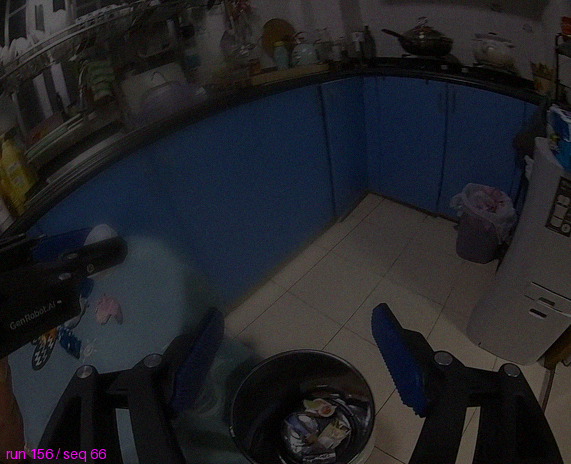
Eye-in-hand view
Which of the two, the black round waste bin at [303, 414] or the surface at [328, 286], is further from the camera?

the surface at [328, 286]

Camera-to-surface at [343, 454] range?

approximately 38.7 centimeters

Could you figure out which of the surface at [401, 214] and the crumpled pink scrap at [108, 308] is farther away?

the surface at [401, 214]

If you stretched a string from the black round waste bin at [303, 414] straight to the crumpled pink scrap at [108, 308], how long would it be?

approximately 45.6 centimeters

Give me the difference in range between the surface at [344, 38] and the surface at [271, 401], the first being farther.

approximately 77.9 centimeters

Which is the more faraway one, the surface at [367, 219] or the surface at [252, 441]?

the surface at [367, 219]

